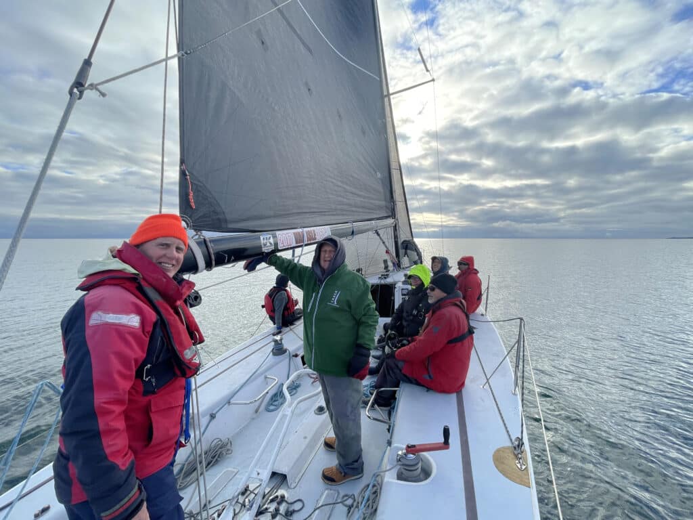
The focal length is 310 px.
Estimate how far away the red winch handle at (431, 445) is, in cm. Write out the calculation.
Endpoints: (405, 453), (449, 430)
Physical span ~ 26.4 cm
Span in pixels = sqrt((449 - 405)**2 + (453 - 430)**2) = 50 px
Depth = focal length * physical span / span in pixels = 310 * 26.4 / 50 = 163.7 cm
